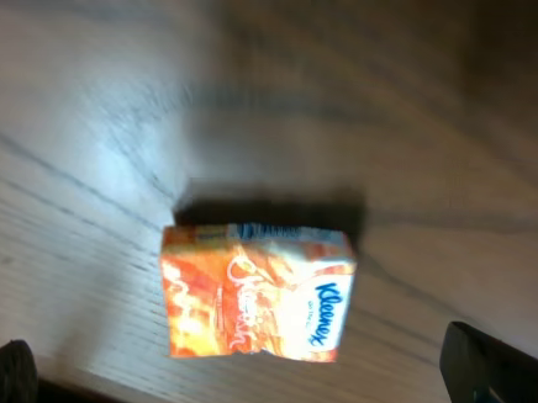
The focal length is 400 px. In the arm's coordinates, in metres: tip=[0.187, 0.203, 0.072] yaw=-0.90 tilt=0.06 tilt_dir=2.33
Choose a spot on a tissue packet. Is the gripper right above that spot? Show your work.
Tissue packet: at (258, 277)
Spot straight below the gripper: (239, 241)
Gap right in the image ≈ 0.007 m
Gap up in the image ≈ -0.013 m
Image right, in the arm's axes = (cos(yaw), sin(yaw)) = (cos(-0.90), sin(-0.90)) = (0.622, -0.783)
Image up, in the arm's axes = (-sin(yaw), cos(yaw)) = (0.783, 0.622)
Move = gap right × image right + gap up × image up = 0.007 × (0.622, -0.783) + (-0.013) × (0.783, 0.622) = (-0.006, -0.014) m
New position = tip + move = (0.187, 0.203) + (-0.006, -0.014) = (0.181, 0.189) m
Length of the move = √((-0.006)² + (-0.014)²) = 0.015 m
Lined up (within 0.02 m)? 0.015 < 0.02, so yes
